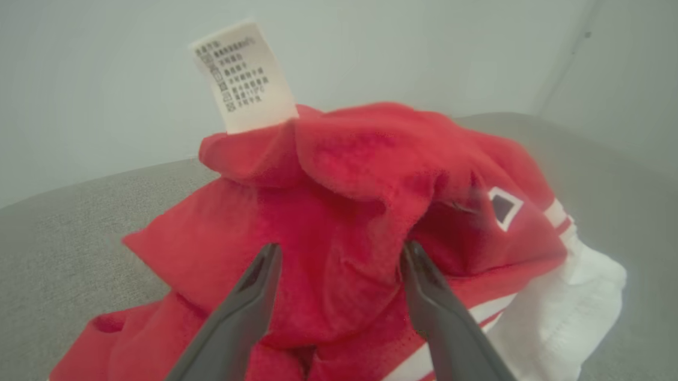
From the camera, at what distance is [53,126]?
360 millimetres

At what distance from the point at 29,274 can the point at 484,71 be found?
93.2 cm

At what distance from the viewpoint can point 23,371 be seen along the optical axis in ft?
0.429

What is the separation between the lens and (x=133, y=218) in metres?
0.222

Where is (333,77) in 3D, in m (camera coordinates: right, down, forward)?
(-0.010, -0.211, 0.581)

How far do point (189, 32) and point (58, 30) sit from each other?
0.140 meters

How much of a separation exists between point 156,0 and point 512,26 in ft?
2.333

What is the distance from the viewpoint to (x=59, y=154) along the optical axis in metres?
0.380

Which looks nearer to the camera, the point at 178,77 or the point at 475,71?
the point at 178,77

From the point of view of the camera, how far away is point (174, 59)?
0.407 m

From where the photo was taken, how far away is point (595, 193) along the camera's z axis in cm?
31.6

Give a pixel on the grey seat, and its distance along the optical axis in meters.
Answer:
(42,236), 0.205 meters

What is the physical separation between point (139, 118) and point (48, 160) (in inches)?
4.93

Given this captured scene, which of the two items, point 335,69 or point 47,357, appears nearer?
point 47,357

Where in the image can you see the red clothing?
[342,182]

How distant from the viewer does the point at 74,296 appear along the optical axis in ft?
0.539

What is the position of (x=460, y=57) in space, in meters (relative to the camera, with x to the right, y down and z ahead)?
(0.296, -0.323, 0.761)

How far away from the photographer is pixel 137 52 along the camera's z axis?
14.87 inches

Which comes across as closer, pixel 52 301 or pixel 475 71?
pixel 52 301
